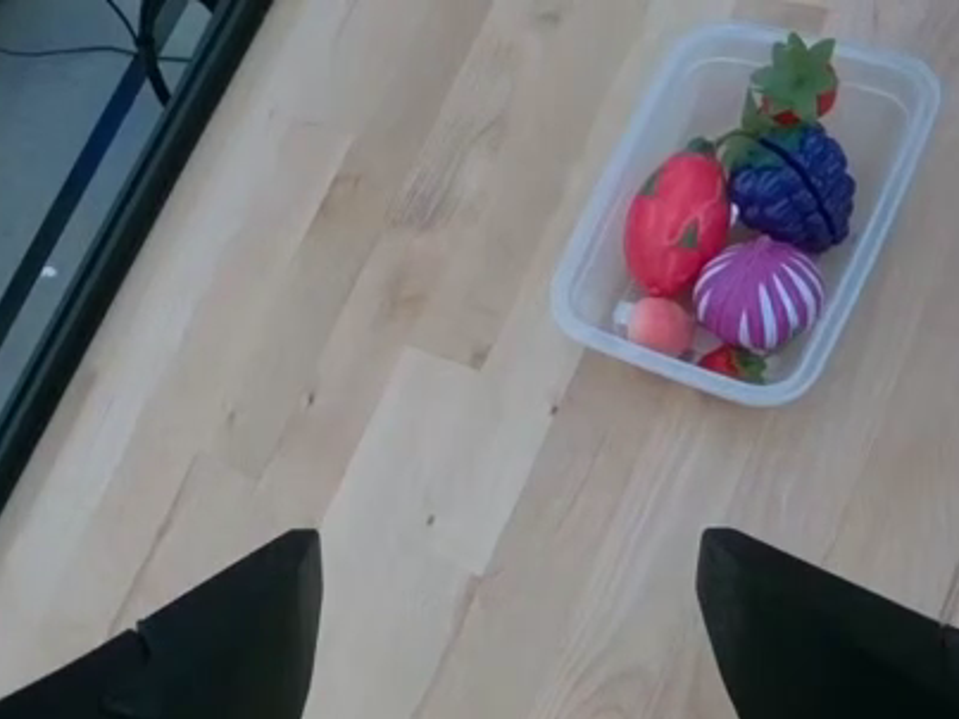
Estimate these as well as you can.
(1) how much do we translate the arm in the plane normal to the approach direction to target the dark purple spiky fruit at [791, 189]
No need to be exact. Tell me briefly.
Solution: Slide 138 millimetres right and 42 millimetres up.
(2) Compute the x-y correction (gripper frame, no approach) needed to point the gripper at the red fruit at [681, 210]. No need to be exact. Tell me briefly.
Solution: It's 96 millimetres right and 32 millimetres up.
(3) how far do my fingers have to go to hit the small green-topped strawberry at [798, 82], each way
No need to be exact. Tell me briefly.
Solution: Approximately 141 millimetres right, 86 millimetres up and 267 millimetres forward.
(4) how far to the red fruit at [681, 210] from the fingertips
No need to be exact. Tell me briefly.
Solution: 285 millimetres away.
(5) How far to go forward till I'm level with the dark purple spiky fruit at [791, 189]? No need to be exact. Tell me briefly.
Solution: 252 millimetres along the approach axis.
